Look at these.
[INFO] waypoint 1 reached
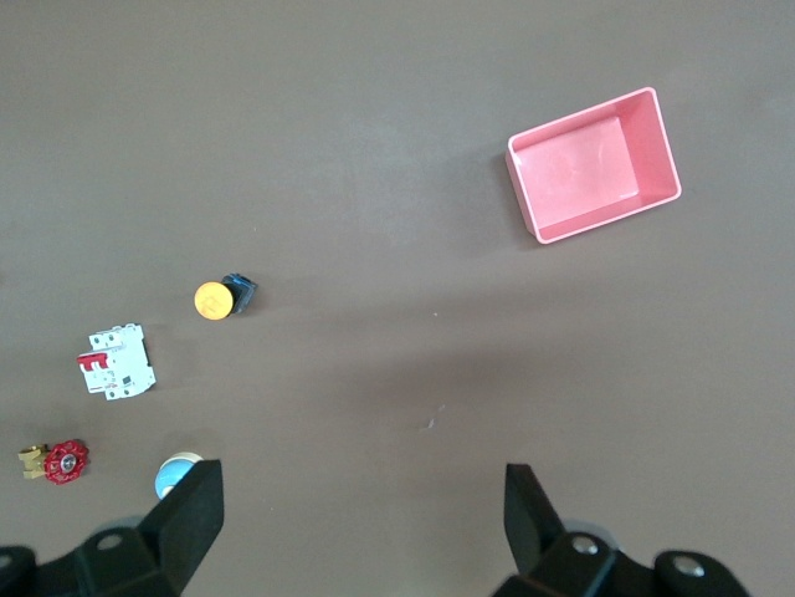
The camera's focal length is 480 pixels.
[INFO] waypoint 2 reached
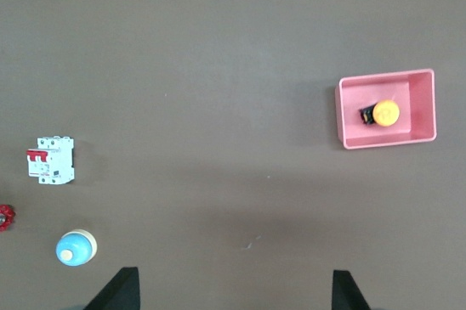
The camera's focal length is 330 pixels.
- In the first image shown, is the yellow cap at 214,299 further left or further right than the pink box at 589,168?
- Left.
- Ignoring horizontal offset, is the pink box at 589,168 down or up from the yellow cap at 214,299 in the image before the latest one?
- Up.
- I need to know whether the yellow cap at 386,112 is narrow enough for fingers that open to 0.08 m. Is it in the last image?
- Yes.
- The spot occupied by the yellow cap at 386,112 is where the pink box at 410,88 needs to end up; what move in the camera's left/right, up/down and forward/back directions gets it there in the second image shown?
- 0.068 m to the left / 0.051 m down / 0.070 m back.
